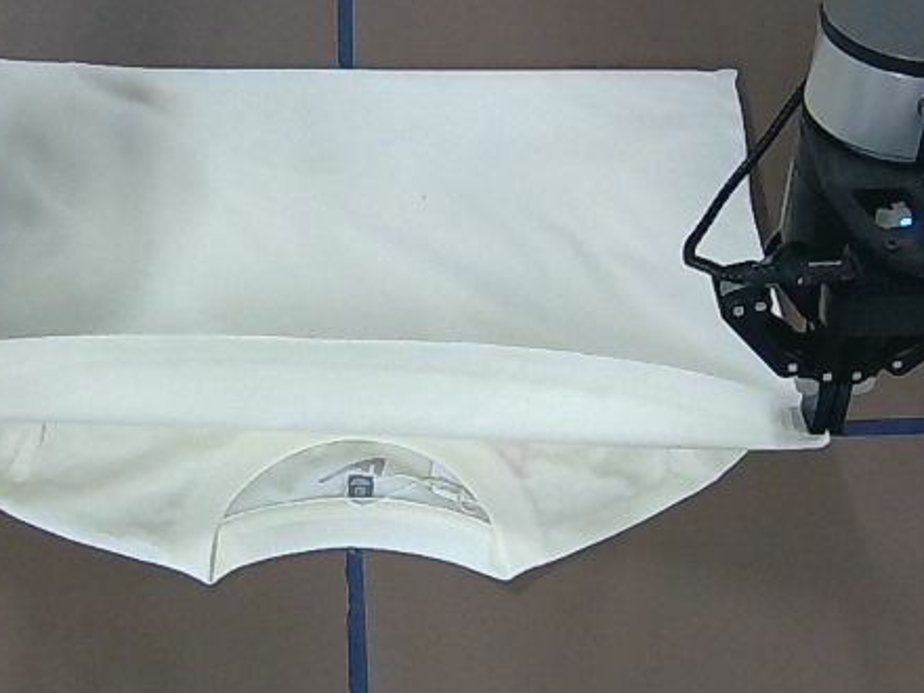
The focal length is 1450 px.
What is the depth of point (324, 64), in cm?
92.6
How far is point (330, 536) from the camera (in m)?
0.809
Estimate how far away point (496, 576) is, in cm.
80.2
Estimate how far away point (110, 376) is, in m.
0.742
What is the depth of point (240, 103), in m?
0.894
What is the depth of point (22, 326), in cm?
83.5
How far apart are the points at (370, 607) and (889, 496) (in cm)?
30.5
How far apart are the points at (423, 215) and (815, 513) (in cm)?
28.8
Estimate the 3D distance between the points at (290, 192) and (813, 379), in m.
0.344
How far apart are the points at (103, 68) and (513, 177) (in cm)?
26.6
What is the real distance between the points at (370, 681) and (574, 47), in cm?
42.6
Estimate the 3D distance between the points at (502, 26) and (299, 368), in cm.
31.7
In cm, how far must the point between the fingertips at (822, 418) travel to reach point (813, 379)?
3.7
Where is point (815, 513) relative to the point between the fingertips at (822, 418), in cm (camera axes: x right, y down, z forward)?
2.3, 6.6, 10.3
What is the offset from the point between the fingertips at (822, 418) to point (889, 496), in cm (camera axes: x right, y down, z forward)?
6.7, 5.7, 11.0
